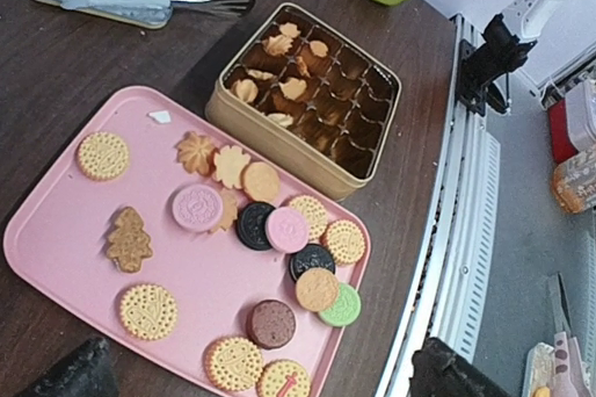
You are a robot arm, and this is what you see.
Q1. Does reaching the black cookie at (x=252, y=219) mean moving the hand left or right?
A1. Left.

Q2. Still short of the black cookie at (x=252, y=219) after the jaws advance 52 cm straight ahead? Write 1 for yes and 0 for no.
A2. 0

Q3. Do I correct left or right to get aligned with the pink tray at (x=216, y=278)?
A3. Left.

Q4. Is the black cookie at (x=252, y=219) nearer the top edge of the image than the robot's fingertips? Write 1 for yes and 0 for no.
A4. 1.

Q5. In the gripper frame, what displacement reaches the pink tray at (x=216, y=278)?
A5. Left 4.2 cm; down 14.4 cm; forward 19.8 cm.

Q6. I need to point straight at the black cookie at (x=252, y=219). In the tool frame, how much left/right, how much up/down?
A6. Left 1.1 cm; down 11.0 cm.

